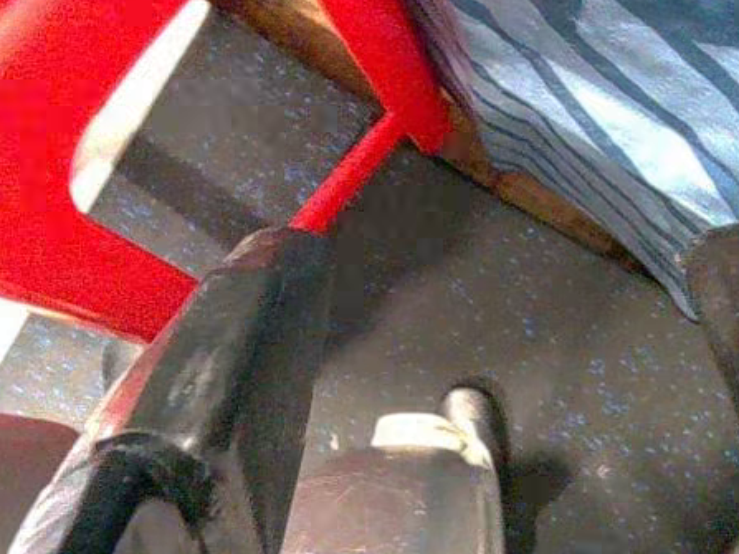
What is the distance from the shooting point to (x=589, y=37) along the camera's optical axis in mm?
247

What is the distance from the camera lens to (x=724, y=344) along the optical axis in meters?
0.089

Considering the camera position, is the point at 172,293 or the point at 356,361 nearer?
the point at 172,293

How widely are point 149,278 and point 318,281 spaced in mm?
332

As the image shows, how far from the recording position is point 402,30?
42.1 centimetres

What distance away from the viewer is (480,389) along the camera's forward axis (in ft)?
1.933

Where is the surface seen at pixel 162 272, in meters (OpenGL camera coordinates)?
(-0.122, 0.004, -0.403)

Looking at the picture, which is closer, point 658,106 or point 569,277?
point 658,106

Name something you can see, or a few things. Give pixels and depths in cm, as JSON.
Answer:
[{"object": "stool", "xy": [52, 116], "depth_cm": 27.8}]

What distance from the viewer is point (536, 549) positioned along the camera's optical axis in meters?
0.577

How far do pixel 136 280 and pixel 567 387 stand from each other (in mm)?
369

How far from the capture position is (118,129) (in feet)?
2.150

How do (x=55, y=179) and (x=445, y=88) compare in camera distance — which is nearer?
(x=55, y=179)

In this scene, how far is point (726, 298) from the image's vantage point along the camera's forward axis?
8.8cm

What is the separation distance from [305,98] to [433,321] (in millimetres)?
239

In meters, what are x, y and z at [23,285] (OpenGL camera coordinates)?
(-0.163, -0.003, -0.326)

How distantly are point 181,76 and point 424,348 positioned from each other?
0.346 m

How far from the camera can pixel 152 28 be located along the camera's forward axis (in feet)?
0.947
